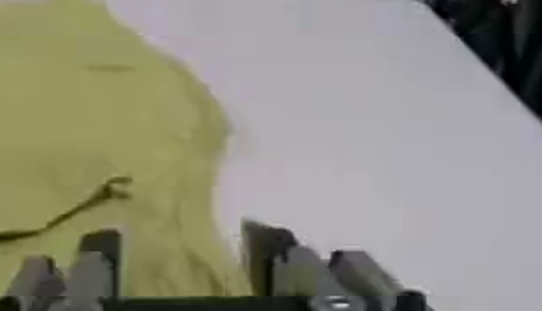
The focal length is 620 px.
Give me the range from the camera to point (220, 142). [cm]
38 cm
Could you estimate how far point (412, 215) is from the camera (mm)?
368 mm
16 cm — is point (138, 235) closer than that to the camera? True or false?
false
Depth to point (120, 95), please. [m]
0.40 m
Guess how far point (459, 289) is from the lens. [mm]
323 mm
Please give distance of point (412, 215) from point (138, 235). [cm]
16 cm
